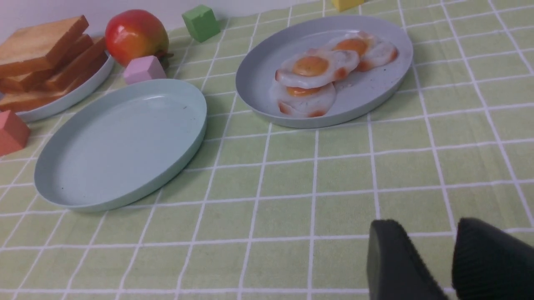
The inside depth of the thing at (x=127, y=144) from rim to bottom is 1.8 cm.
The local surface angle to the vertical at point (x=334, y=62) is 83 deg.
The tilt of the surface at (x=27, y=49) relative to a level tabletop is 1 deg.
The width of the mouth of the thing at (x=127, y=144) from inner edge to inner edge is 18.1 cm.
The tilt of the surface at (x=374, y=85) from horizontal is 1 deg.
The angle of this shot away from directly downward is 48 deg.
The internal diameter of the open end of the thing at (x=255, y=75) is 18.0 cm.
